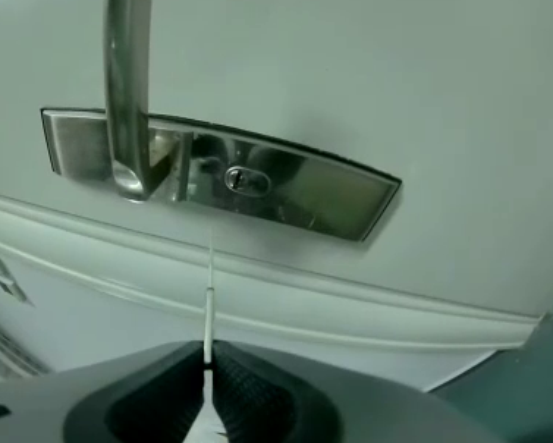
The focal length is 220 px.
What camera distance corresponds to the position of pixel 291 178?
0.167m

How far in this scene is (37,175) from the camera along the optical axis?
14.4 centimetres

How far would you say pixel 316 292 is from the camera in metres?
0.261

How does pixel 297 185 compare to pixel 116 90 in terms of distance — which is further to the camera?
pixel 297 185

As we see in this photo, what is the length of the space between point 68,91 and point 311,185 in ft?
0.686

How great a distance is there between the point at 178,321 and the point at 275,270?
190 mm

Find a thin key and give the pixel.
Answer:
(210, 310)

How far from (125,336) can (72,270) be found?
0.735 ft

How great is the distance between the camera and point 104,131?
4.96 inches

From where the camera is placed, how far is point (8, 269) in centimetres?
24.0

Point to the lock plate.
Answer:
[222, 172]

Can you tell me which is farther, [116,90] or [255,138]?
[255,138]

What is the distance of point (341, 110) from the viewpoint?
0.487 feet

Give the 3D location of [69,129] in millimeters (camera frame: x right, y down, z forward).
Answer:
(-158, -79, 119)

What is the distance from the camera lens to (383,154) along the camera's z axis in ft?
0.553

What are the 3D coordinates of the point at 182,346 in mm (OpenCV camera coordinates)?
(-41, 59, 87)

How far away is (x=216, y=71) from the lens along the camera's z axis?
0.414 ft

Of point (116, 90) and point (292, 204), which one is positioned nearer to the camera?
point (116, 90)

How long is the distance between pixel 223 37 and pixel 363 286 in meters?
0.275
